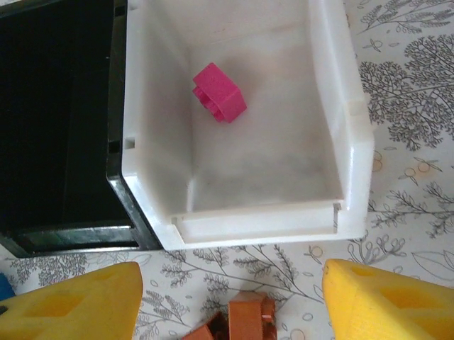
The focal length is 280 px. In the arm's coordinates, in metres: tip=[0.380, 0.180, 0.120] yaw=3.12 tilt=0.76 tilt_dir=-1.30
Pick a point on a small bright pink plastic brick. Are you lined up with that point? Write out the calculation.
Small bright pink plastic brick: at (216, 91)
Spot straight below the gripper: (271, 261)
Offset right in the image: about -0.025 m
Offset up in the image: about 0.114 m
Image right, in the arm's axes = (cos(yaw), sin(yaw)) = (cos(3.12), sin(3.12)) = (-1.000, 0.022)
Image up, in the arm's axes = (-sin(yaw), cos(yaw)) = (-0.022, -1.000)
Move = offset right * image right + offset up * image up = -0.025 * (-1.000, 0.022) + 0.114 * (-0.022, -1.000) = (0.022, -0.115) m
New position = tip + move = (0.380, 0.180) + (0.022, -0.115) = (0.402, 0.065) m
Distance to move = sqrt(0.022^2 + (-0.115)^2) = 0.117 m
Lined up (within 0.02 m)? 0.117 >= 0.02, so no
